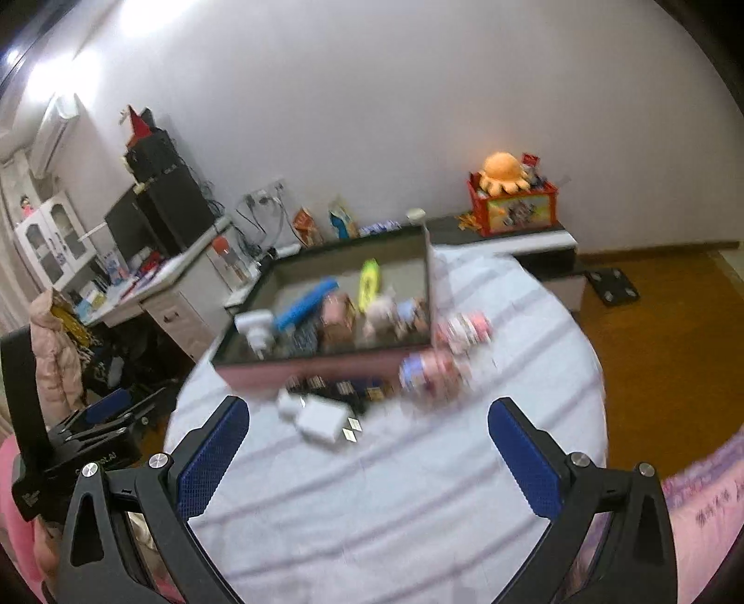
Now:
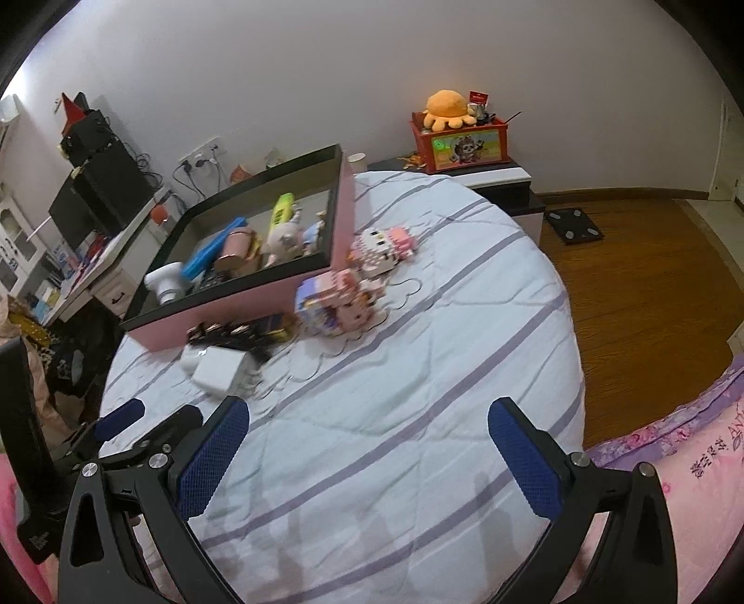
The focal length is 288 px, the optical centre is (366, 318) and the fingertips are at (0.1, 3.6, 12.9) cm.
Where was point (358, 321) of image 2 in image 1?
[447, 391]
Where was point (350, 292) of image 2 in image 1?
[447, 370]
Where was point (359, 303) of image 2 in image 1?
[451, 378]
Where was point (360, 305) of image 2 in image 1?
[452, 379]
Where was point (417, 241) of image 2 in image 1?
[492, 328]
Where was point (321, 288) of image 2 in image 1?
[426, 366]
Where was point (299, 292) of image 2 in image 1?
[403, 365]
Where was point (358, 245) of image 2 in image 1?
[447, 326]
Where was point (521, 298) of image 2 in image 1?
[569, 381]
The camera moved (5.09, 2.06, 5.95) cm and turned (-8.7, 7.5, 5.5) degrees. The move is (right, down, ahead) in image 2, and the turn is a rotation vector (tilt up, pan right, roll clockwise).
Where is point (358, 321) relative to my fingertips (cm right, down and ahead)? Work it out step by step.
Match in image 1: (447, 391)
Lens distortion: too large to triangulate
Estimated depth ≈ 20.9 cm
Right of the camera = (x − centre x) × depth ÷ focal length = (358 − 366) × 20.9 ÷ 288 = -0.6 cm
Down from the camera = (y − centre y) × depth ÷ focal length = (321 − 318) × 20.9 ÷ 288 = 0.2 cm
Offset = (right, down, depth) − fingertips = (-0.6, 0.2, 20.9) − (0.1, 3.6, 12.9) = (-0.7, -3.4, 8.0) cm
Between the fingers? no
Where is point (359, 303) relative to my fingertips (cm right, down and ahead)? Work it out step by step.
Match in image 1: (451, 378)
Lens distortion: too large to triangulate
Estimated depth ≈ 19.7 cm
Right of the camera = (x − centre x) × depth ÷ focal length = (359 − 366) × 19.7 ÷ 288 = -0.5 cm
Down from the camera = (y − centre y) × depth ÷ focal length = (303 − 318) × 19.7 ÷ 288 = -1.0 cm
Offset = (right, down, depth) − fingertips = (-0.5, -1.0, 19.7) − (0.1, 3.6, 12.9) = (-0.6, -4.6, 6.8) cm
Between the fingers? no
